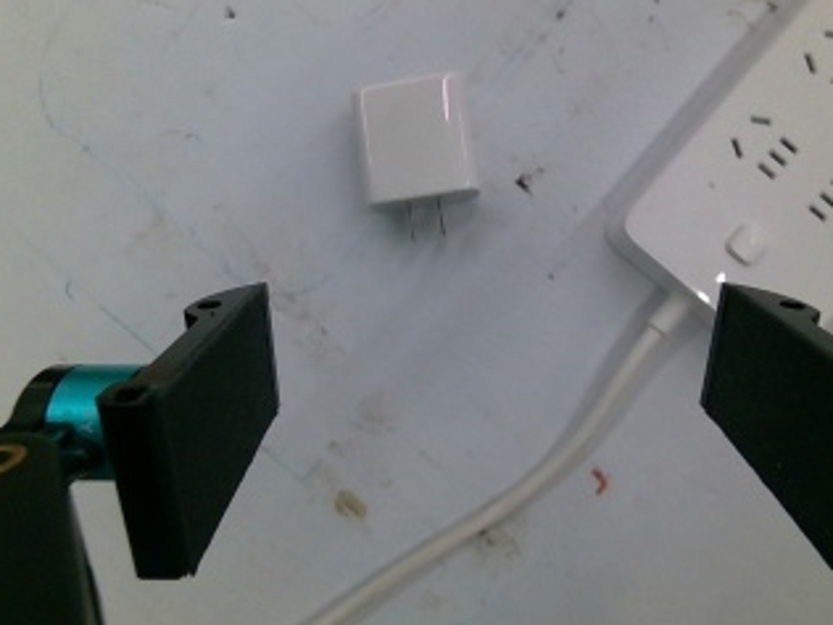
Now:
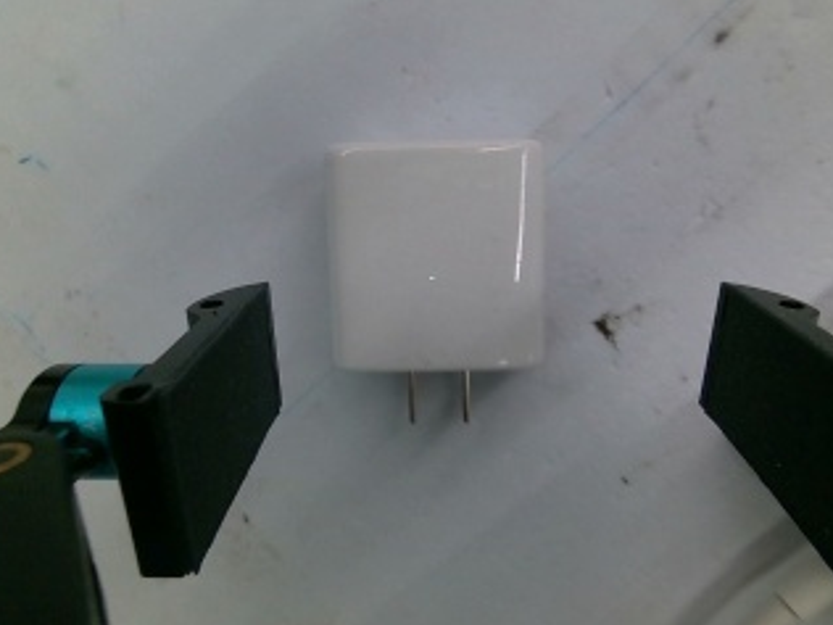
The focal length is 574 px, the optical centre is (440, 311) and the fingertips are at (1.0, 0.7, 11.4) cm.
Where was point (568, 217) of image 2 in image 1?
[491, 124]
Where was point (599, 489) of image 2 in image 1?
[536, 284]
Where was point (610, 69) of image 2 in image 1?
[502, 40]
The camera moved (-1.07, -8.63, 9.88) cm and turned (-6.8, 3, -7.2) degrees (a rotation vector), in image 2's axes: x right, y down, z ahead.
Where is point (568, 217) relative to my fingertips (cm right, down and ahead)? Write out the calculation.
In image 1: (491, 124)
Lens distortion: small
With the camera's turn undone = (491, 124) rotated by (6.8, -3, 7.2) degrees = (491, 53)
Disparity in y = 53 − 217 = -164 px
Pixels from centre = 53 − 311 = -258 px
Depth = (focal length × move down − pixels from centre × move ahead) ÷ disparity = (574 × (-8.63) − (-258) × 9.88) ÷ (-164) = (-4953.62 − (-2549.04)) ÷ (-164) = -2404.58 ÷ (-164) = 14.7 cm
Right of the camera = (x − centre x) × depth ÷ focal length = (568 − 440) × 14.7 ÷ 574 = 3.3 cm
Down from the camera = (y − centre y) × depth ÷ focal length = (217 − 311) × 14.7 ÷ 574 = -2.4 cm
Offset = (right, down, depth) − fingertips = (3.3, -2.4, 14.7) − (1.0, 0.7, 11.4) = (2.3, -3.1, 3.3) cm
Is that point where the fingertips would close? no
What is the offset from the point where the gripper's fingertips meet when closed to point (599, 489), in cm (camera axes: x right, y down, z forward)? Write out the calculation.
In image 1: (536, 284)
Lens distortion: small
With the camera's turn undone = (536, 284) rotated by (6.8, -3, 7.2) degrees = (513, 226)
Disparity in y = 226 − 489 = -263 px
Pixels from centre = 226 − 311 = -85 px
Depth = (focal length × move down − pixels from centre × move ahead) ÷ disparity = (574 × (-8.63) − (-85) × 9.88) ÷ (-263) = (-4953.62 − (-839.8)) ÷ (-263) = -4113.82 ÷ (-263) = 15.6 cm
Right of the camera = (x − centre x) × depth ÷ focal length = (599 − 440) × 15.6 ÷ 574 = 4.3 cm
Down from the camera = (y − centre y) × depth ÷ focal length = (489 − 311) × 15.6 ÷ 574 = 4.8 cm
Offset = (right, down, depth) − fingertips = (4.3, 4.8, 15.6) − (1.0, 0.7, 11.4) = (3.3, 4.1, 4.2) cm
Is that point where the fingertips would close? no
